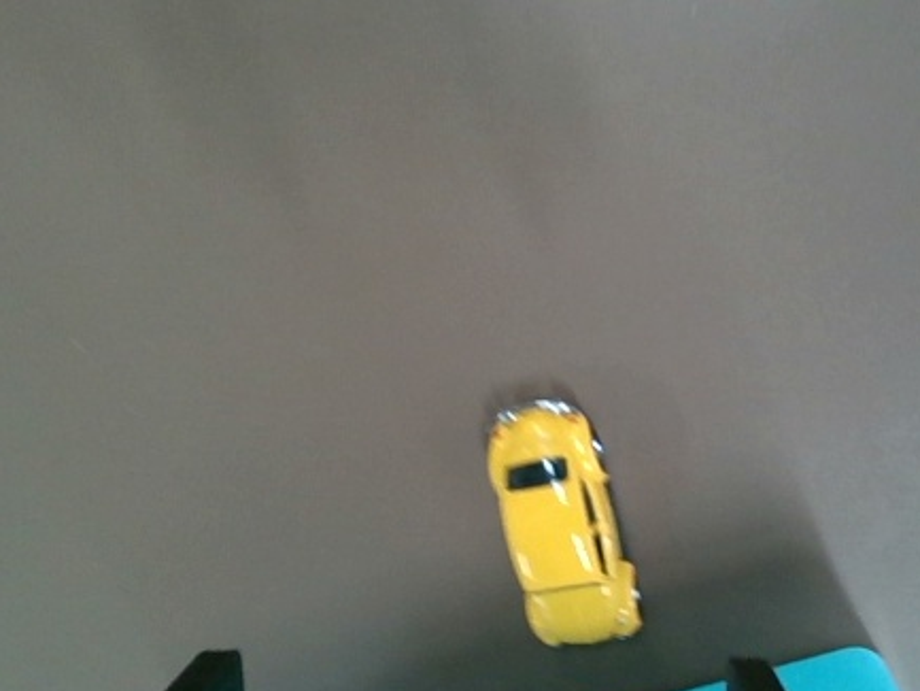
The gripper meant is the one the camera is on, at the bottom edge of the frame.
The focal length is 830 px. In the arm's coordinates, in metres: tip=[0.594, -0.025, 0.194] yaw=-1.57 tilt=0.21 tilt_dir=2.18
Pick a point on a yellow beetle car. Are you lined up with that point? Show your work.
Yellow beetle car: pixel (549, 477)
Going straight down, the gripper lands at: (596, 411)
Gap right in the image ≈ -0.016 m
Gap up in the image ≈ -0.019 m
Image right, in the arm's axes = (cos(yaw), sin(yaw)) = (cos(-1.57), sin(-1.57)) = (0.001, -1.000)
Image up, in the arm's axes = (-sin(yaw), cos(yaw)) = (1.000, 0.001)
Move = gap right × image right + gap up × image up = -0.016 × (0.001, -1.000) + (-0.019) × (1.000, 0.001) = (-0.019, 0.016) m
Goal = tip + move = (0.594, -0.025) + (-0.019, 0.016) = (0.575, -0.009) m
Distance to move = √((-0.019)² + 0.016²) = 0.025 m
Lined up (within 0.02 m)? 0.025 ≥ 0.02, so no
